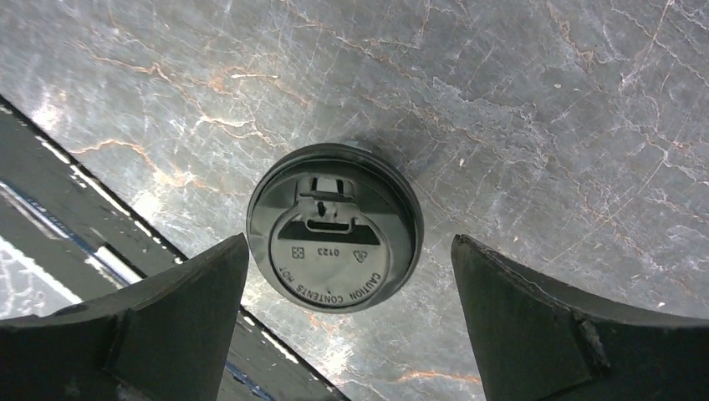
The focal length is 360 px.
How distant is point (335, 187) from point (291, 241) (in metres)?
0.04

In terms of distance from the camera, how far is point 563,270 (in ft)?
0.89

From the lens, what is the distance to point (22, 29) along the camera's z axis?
0.852 feet

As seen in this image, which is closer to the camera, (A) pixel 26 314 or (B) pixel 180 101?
(B) pixel 180 101

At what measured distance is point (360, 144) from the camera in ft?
0.84

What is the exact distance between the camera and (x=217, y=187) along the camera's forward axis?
0.28 metres

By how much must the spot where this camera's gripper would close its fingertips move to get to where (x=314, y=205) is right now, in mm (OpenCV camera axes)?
(-16, -15, 14)

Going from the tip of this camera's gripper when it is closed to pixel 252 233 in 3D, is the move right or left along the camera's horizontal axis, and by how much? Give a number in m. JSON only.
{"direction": "left", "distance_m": 0.047}

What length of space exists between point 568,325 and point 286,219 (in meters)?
0.12

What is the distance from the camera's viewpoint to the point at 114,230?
1.030 feet

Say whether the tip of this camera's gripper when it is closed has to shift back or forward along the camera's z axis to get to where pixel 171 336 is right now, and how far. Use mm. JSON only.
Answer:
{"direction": "back", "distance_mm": 63}

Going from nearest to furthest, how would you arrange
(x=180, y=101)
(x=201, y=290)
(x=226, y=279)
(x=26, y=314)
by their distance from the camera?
1. (x=201, y=290)
2. (x=226, y=279)
3. (x=180, y=101)
4. (x=26, y=314)

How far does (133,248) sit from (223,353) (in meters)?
0.25

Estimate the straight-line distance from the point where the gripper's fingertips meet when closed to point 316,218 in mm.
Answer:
25

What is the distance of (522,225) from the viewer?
264 mm

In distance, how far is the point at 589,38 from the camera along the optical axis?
0.22 metres

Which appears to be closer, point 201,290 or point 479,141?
point 201,290

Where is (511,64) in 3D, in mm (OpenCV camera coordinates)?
(100, -87, 227)

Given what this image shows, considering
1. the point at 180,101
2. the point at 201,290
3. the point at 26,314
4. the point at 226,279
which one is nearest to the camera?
the point at 201,290

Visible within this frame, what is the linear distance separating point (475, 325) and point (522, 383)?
34 mm

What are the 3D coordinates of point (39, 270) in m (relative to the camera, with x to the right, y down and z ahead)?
(-0.295, 0.065, 0.337)

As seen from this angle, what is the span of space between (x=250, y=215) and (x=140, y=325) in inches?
4.08

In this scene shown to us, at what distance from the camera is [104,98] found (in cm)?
27.1

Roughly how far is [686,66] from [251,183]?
0.962 feet

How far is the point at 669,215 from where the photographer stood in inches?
9.74

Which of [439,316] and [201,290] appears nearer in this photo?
[201,290]

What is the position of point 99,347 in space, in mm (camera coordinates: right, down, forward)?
(-44, 25, 62)
